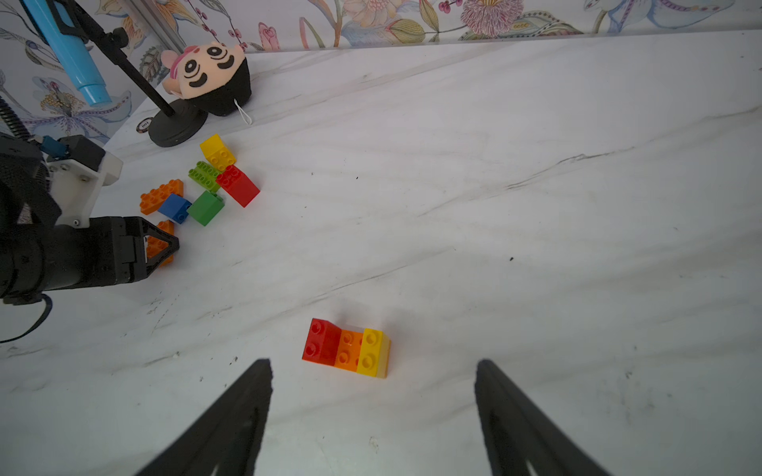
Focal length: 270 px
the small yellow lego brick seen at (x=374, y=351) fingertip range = 0.12 m
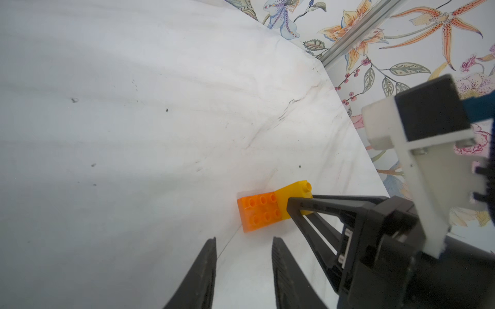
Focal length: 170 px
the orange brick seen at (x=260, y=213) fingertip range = 0.08 m
